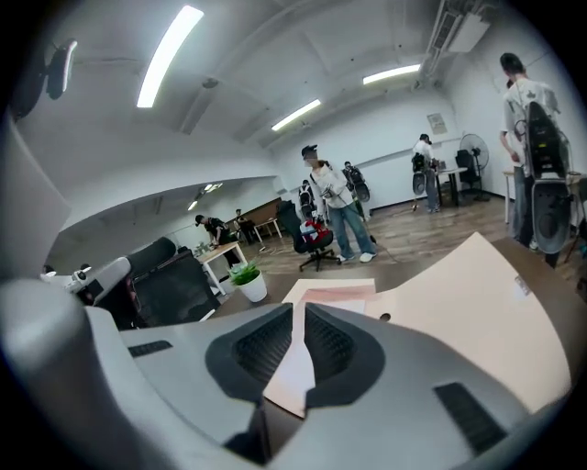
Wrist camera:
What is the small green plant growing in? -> A white pot
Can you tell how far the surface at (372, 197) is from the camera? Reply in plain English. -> Somewhere near 3.81 m.
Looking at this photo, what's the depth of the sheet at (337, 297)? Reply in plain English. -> The depth is 0.38 m.
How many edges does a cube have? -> Twelve
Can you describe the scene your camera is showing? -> A fisheye view from above a gripper shows a table in a large white-walled room with long ceiling lights and a wood-look floor. Several people, some wearing backpack-like gear, stand at or near tables around the room. Black office chairs, a standing fan and a small green plant are also in view.
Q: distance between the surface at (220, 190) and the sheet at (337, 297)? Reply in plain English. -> Straight line: 7.80 m.
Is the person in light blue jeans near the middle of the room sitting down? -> No, they're standing.
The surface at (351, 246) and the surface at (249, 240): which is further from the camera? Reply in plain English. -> The surface at (249, 240) is farther.
